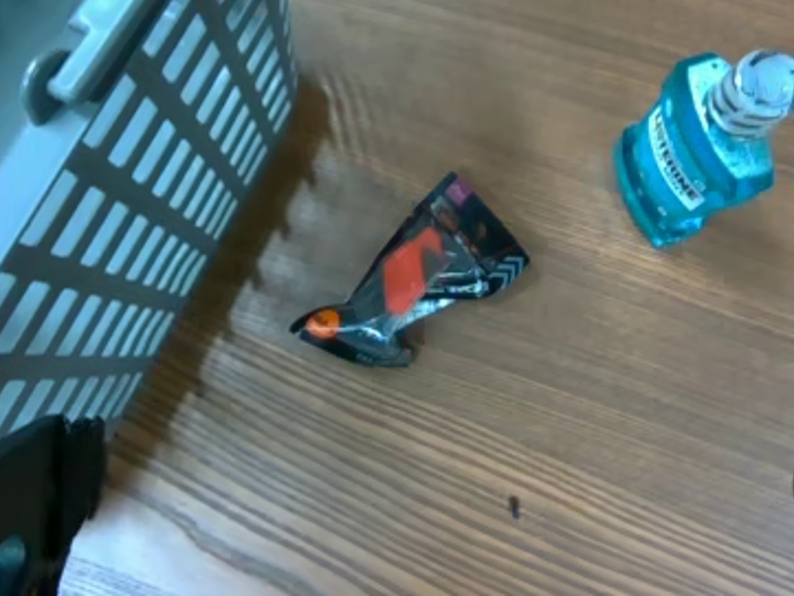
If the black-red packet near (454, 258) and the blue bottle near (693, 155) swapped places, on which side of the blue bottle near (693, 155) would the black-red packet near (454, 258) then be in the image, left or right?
Right.
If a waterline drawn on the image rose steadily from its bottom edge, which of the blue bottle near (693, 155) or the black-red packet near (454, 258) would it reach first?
The black-red packet.
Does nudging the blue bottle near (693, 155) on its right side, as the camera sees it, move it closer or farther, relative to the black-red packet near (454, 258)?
Closer.
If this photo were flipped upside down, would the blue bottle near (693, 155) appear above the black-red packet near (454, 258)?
No.
